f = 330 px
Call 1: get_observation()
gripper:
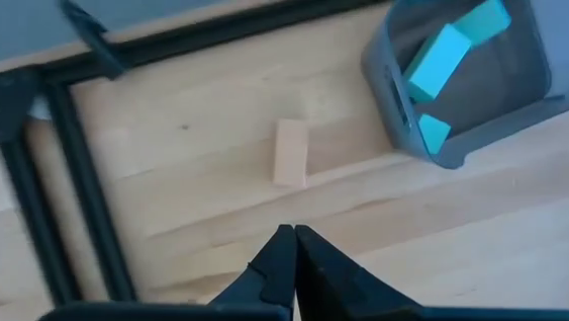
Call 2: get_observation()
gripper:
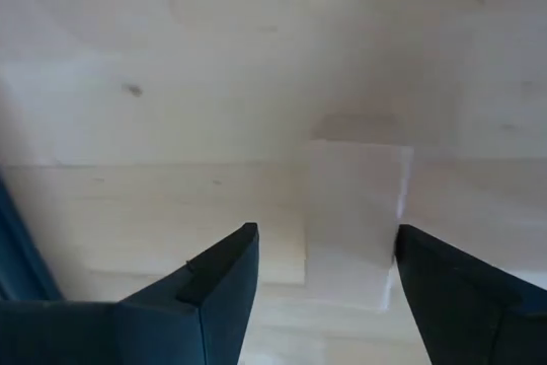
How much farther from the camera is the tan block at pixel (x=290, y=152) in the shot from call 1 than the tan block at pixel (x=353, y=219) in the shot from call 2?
9.0 inches
